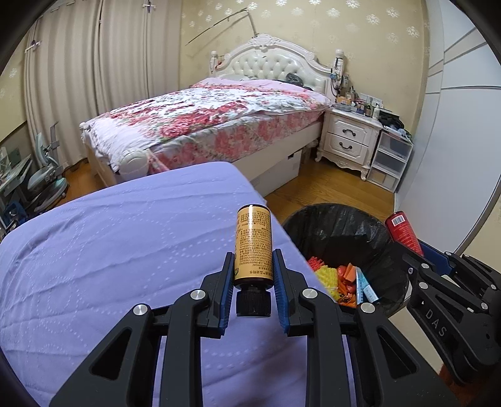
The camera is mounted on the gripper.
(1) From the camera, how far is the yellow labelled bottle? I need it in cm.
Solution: 10.8 cm
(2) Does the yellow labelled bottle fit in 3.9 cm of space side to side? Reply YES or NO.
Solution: YES
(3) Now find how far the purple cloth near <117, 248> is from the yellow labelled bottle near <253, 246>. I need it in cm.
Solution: 20.6 cm
